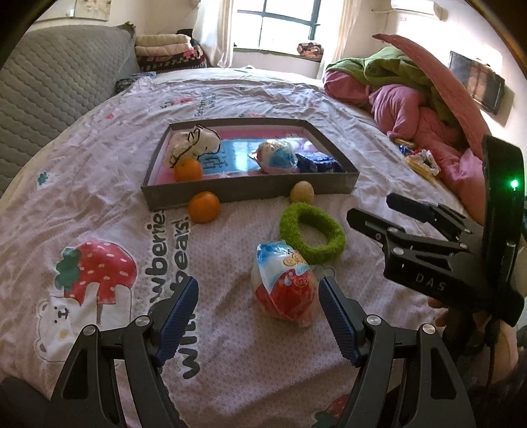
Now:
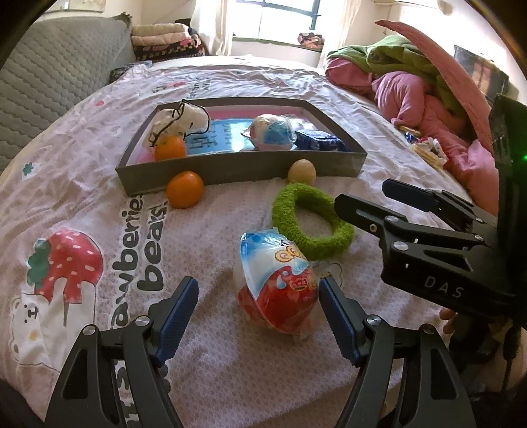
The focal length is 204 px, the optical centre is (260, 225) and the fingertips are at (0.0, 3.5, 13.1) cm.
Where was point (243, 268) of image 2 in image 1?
[259, 271]
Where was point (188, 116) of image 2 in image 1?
[203, 140]
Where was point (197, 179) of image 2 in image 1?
[214, 198]
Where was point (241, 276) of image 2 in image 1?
[258, 277]
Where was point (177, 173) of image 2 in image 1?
[197, 193]
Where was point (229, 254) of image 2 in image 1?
[245, 261]
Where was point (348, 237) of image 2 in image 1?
[341, 246]
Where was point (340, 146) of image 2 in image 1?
[335, 167]
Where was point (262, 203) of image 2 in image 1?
[269, 219]
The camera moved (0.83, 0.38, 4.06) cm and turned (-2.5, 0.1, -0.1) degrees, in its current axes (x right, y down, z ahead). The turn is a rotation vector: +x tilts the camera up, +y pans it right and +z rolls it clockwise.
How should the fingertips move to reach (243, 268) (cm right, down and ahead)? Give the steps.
In image 1: (259, 271)
Lens distortion: small
Corrected for the turn = (259, 271) rotated by (2.5, -0.1, 0.1) degrees = (259, 262)
Shift in x = 259 - 243 = 16 px
Pixels from centre = 259 - 260 = -1 px
Depth = (focal length * move right - pixels from centre * move ahead) / shift = (204 * 0.83 - (-1) * 4.06) / 16 = (169.32 - (-4.06)) / 16 = 173.38 / 16 = 10.8 cm
Right of the camera = (x - centre x) * depth / focal length = (243 - 260) * 10.8 / 204 = -0.9 cm
Down from the camera = (y - centre y) * depth / focal length = (268 - 225) * 10.8 / 204 = 2.3 cm
Offset = (right, down, depth) - fingertips = (-0.9, 2.3, 10.8) - (0.0, 3.5, 13.1) = (-0.9, -1.2, -2.3) cm
Between the fingers? maybe
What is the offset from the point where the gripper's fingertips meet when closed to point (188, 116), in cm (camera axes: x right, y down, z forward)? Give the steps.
In image 1: (203, 140)
Lens distortion: too large to triangulate
Depth ~ 20.7 cm
Right of the camera ~ -8.6 cm
Down from the camera ~ -13.1 cm
Offset = (right, down, depth) - fingertips = (-8.6, -13.1, 20.7) - (0.0, 3.5, 13.1) = (-8.6, -16.6, 7.6) cm
Between the fingers? no
